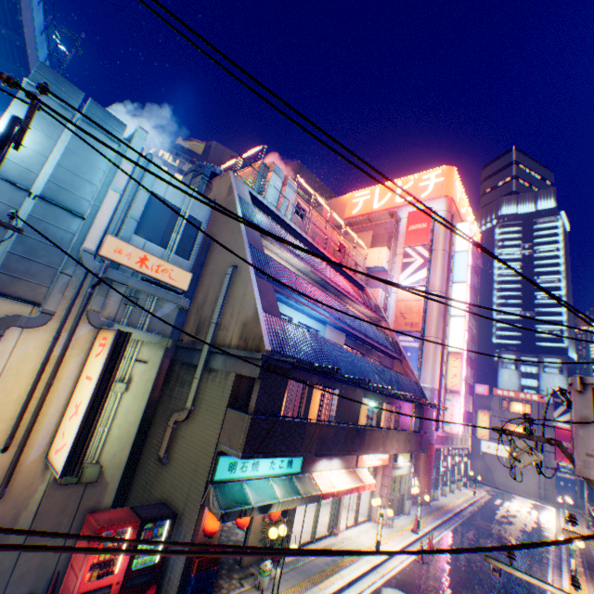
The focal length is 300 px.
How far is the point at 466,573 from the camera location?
14.5 m

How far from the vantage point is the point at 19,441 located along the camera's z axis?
723 cm

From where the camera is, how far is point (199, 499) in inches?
355

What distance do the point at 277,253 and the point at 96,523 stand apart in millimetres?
13460

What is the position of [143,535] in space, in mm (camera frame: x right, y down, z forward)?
(-4432, 6896, 8570)

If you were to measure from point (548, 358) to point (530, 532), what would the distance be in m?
52.9

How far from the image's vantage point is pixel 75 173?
784 cm

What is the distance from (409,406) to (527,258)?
7046 centimetres

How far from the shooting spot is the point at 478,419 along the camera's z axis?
3525 cm

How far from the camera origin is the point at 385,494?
17.9 m

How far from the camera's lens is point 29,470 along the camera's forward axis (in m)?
7.34

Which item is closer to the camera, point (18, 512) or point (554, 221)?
point (18, 512)

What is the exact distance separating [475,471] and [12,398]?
51.9 m

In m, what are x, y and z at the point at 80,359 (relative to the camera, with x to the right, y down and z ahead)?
(-5.98, 1.73, 8.20)

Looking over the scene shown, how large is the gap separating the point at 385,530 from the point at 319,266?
15.8m

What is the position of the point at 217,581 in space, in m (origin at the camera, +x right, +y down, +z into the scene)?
(-2.61, 9.36, 9.77)

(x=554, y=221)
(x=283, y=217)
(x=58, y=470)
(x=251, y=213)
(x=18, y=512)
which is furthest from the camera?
(x=554, y=221)

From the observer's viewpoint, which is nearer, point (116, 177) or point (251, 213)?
point (116, 177)

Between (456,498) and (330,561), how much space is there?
2158cm

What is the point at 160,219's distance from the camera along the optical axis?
32.9 feet

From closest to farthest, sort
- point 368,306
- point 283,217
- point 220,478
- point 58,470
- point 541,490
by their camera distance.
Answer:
point 58,470 < point 220,478 < point 283,217 < point 368,306 < point 541,490

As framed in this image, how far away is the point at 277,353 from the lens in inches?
397
